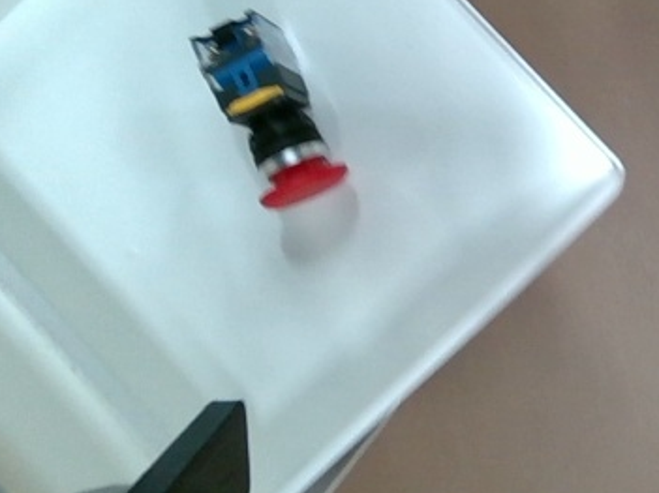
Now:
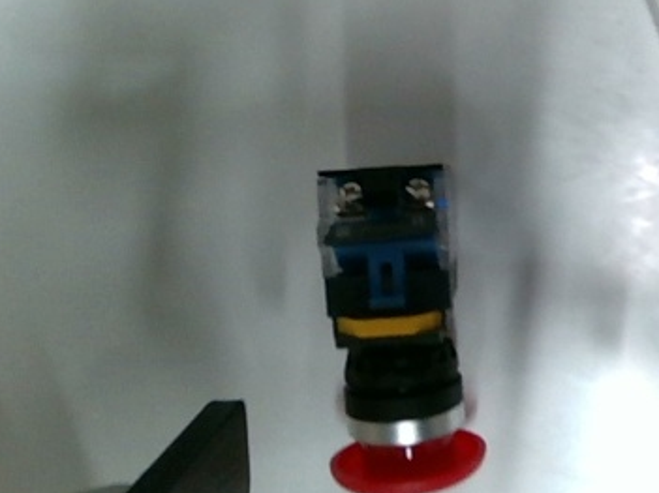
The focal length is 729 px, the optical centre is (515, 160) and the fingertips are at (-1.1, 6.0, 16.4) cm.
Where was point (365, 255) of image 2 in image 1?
[229, 72]
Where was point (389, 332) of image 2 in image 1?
[255, 104]
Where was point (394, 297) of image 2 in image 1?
[251, 86]
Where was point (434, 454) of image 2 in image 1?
[318, 171]
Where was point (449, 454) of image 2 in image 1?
[324, 166]
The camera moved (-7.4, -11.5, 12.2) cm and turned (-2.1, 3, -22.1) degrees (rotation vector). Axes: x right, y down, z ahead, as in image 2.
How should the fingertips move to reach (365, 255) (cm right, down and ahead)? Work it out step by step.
Match in image 1: (229, 72)
Lens distortion: small
With the camera's turn undone = (229, 72) rotated by (2.1, -3, 22.1) degrees = (244, -68)
Parallax in y = -68 - 255 = -323 px
Pixels from centre = -68 - 160 = -228 px
Depth = (focal length · move down - pixels from centre · move ahead) / parallax = (729 · (-11.5) - (-228) · 12.2) / (-323) = (-8383.5 - (-2781.6)) / (-323) = -5601.9 / (-323) = 17.3 cm
Right of the camera = (x - centre x) · depth / focal length = (365 - 515) · 17.3 / 729 = -3.6 cm
Down from the camera = (y - centre y) · depth / focal length = (255 - 160) · 17.3 / 729 = 2.3 cm
Offset = (right, down, depth) - fingertips = (-3.6, 2.3, 17.3) - (-1.1, 6.0, 16.4) = (-2.5, -3.7, 0.9) cm
Between the fingers? no
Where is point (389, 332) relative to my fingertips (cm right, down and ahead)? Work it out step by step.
Match in image 1: (255, 104)
Lens distortion: small
With the camera's turn undone = (255, 104) rotated by (2.1, -3, 22.1) degrees = (257, -27)
Parallax in y = -27 - 332 = -359 px
Pixels from centre = -27 - 160 = -187 px
Depth = (focal length · move down - pixels from centre · move ahead) / parallax = (729 · (-11.5) - (-187) · 12.2) / (-359) = (-8383.5 - (-2281.4)) / (-359) = -6102.1 / (-359) = 17.0 cm
Right of the camera = (x - centre x) · depth / focal length = (389 - 515) · 17.0 / 729 = -2.9 cm
Down from the camera = (y - centre y) · depth / focal length = (332 - 160) · 17.0 / 729 = 4.0 cm
Offset = (right, down, depth) - fingertips = (-2.9, 4.0, 17.0) - (-1.1, 6.0, 16.4) = (-1.8, -2.0, 0.6) cm
Between the fingers? no
